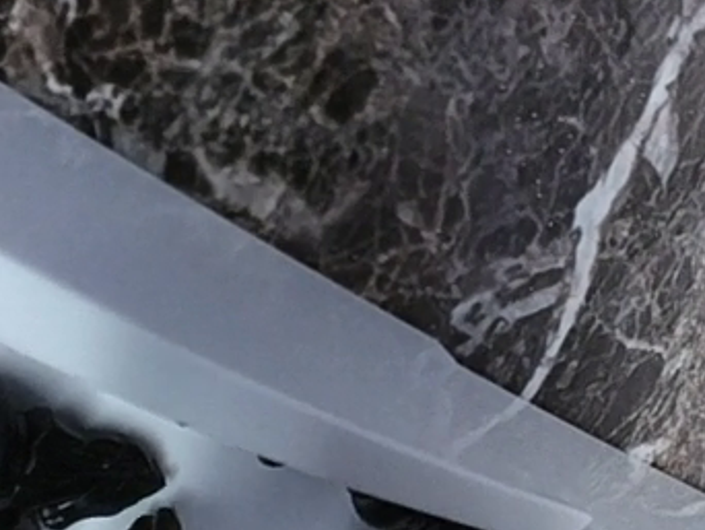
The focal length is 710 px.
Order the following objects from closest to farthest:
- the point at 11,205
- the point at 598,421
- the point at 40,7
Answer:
the point at 11,205, the point at 40,7, the point at 598,421

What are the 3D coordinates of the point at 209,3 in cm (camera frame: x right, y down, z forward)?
(-1.6, -2.9, 7.5)

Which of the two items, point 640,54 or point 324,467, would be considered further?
point 640,54

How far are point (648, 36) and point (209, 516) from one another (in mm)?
99

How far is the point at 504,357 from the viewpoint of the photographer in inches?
4.56

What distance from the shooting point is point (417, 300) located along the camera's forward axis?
10.3 centimetres

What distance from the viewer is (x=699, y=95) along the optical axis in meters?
0.109

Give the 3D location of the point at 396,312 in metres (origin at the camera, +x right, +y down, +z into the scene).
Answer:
(0.006, 0.007, 0.103)

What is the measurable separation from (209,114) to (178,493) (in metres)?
0.054

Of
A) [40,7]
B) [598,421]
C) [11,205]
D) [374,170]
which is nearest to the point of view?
[11,205]

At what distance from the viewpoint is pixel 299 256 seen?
9.3 cm

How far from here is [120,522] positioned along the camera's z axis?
9.6cm

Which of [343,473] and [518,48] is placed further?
[518,48]

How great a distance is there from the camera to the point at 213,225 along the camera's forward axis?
0.079 metres

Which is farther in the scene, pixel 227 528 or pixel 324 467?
pixel 227 528

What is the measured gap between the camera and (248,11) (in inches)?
3.02

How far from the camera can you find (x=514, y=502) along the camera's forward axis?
0.065 metres

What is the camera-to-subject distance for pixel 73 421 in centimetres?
8.6

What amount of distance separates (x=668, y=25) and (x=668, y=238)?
0.127 ft

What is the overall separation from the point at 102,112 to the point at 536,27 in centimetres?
5.9

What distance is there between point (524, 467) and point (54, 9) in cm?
7.3

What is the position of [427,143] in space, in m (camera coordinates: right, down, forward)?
(0.010, -0.016, 0.093)

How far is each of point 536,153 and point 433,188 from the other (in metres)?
0.017
